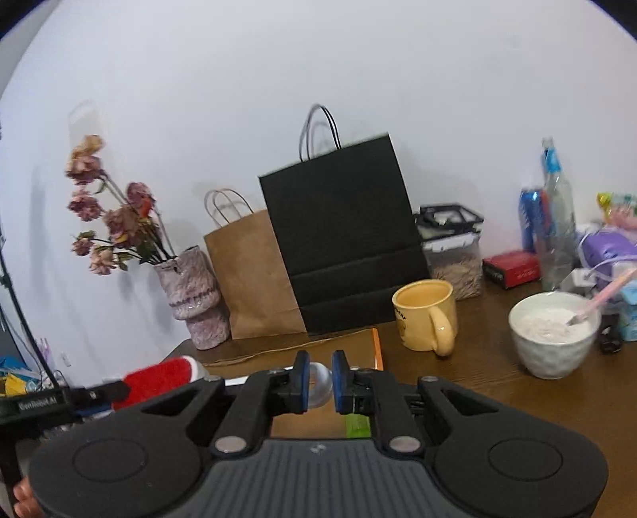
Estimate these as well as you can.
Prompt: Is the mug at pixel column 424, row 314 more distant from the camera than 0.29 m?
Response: Yes

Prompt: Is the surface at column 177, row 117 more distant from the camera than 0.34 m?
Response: Yes

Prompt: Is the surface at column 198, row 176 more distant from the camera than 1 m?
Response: No

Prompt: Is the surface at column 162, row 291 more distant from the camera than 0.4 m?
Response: Yes

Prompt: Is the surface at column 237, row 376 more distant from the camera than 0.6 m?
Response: No

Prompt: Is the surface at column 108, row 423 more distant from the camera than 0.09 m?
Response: No

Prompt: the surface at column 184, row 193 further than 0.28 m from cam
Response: Yes

